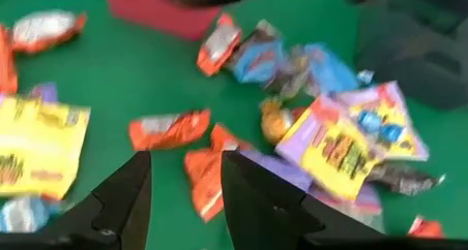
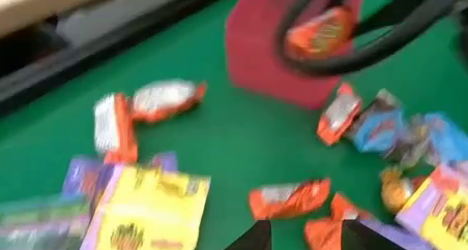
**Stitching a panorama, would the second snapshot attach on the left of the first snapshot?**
yes

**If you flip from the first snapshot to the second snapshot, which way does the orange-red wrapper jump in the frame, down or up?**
down

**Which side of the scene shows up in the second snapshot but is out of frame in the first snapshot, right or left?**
left

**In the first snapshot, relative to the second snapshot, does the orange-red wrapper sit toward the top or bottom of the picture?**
top

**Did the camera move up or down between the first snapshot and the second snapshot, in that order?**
up

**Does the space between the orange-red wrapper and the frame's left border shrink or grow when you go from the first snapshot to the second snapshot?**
grow

